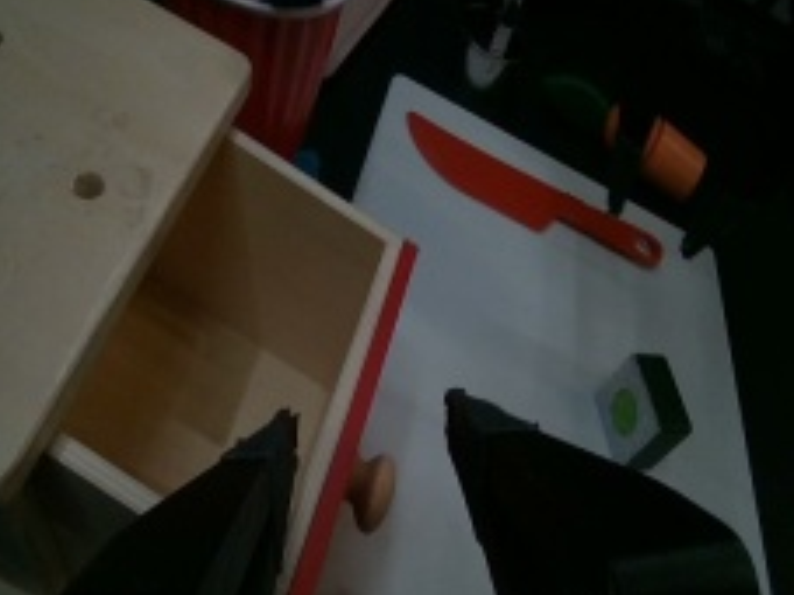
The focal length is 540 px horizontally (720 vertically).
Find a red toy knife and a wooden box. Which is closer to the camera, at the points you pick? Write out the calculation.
Red toy knife: at (526, 187), depth ~ 36.2 cm
Wooden box: at (71, 222), depth ~ 14.1 cm
Compare the depths: 14.1 < 36.2
Closer to the camera: wooden box
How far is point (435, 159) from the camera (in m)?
0.350
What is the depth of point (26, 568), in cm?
16.1
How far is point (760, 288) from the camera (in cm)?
38.9
